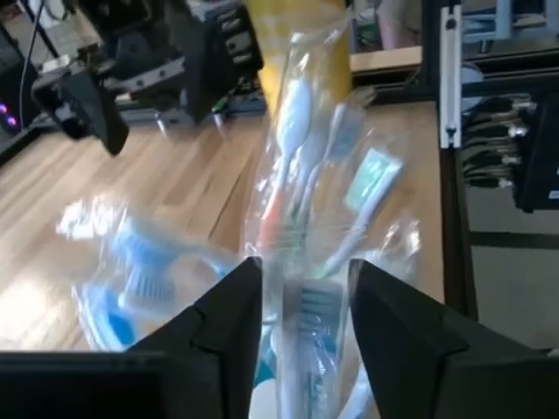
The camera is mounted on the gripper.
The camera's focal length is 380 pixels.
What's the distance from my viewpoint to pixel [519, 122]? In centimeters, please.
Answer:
Roughly 49.8 cm.
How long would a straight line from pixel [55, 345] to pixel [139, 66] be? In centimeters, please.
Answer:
I'd say 26.1 cm.
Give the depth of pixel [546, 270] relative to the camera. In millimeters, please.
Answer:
About 1251 mm from the camera.
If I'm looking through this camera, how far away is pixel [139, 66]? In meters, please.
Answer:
Somewhere near 0.310 m.
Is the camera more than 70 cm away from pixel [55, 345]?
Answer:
no
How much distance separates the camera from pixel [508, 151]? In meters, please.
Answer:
0.537 m, roughly.
